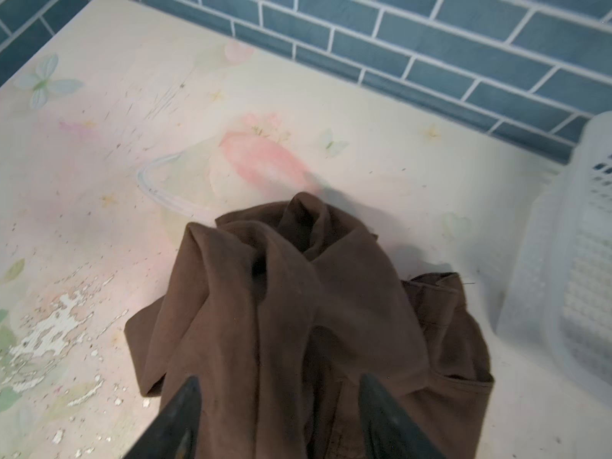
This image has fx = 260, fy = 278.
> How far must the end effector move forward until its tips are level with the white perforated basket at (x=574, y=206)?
0.155 m
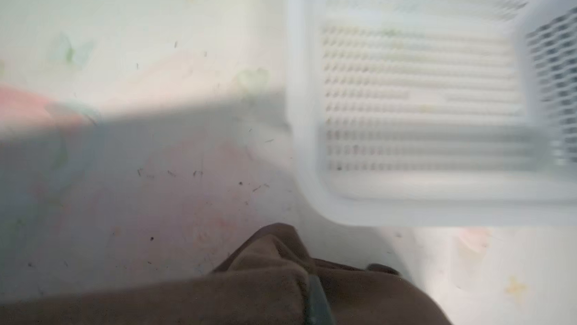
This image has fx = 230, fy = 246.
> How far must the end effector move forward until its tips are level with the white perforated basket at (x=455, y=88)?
0.237 m
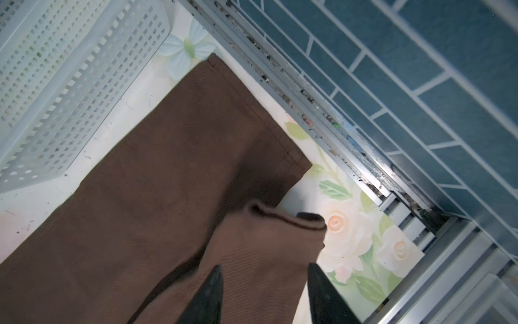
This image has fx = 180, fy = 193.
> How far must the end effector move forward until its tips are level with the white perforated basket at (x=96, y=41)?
0.151 m
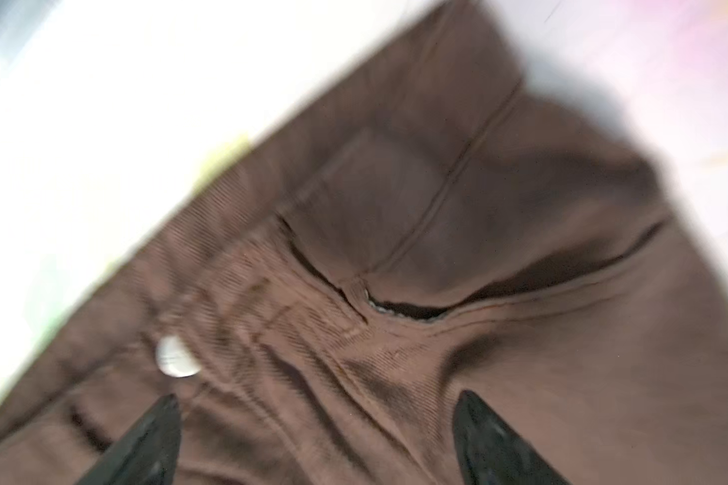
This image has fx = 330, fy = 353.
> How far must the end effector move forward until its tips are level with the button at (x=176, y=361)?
0.047 m
